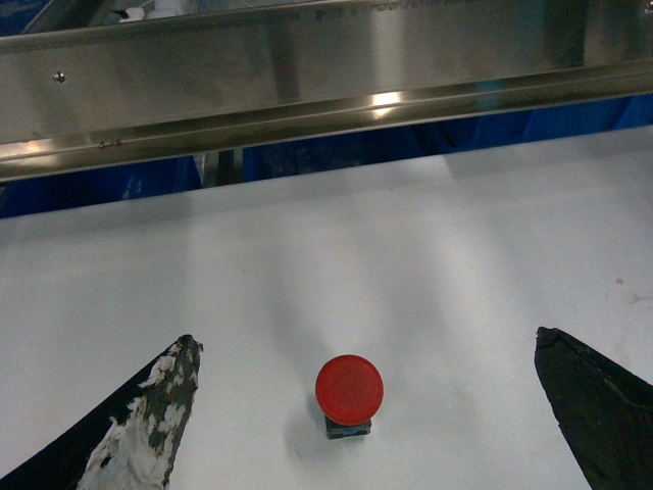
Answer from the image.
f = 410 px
In gripper coordinates, the offset from the fingertips to the red button is 1 mm to the left, 111 mm down and 81 mm forward.
